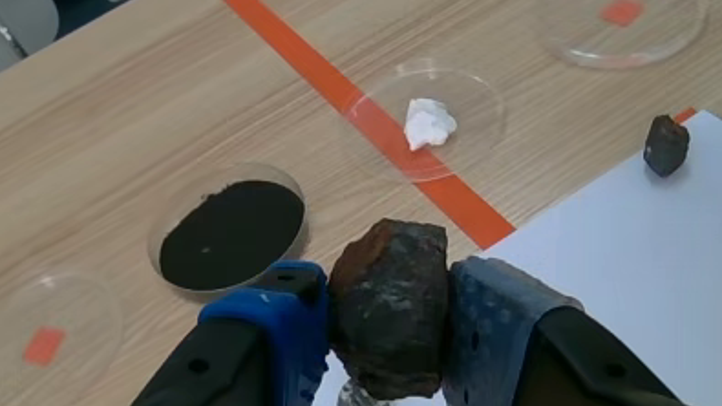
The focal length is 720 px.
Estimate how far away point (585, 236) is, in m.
0.33
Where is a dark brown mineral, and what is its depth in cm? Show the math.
Position in the image: (392, 297)
Endpoints: (390, 220), (390, 399)
Size in the image = 399 - 220 = 179 px
Real size ≈ 3.6 cm
Depth = focal length · real size / size in the image = 720 · 3.6 / 179 = 14.5 cm
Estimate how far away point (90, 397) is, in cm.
35.1
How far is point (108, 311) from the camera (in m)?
0.38
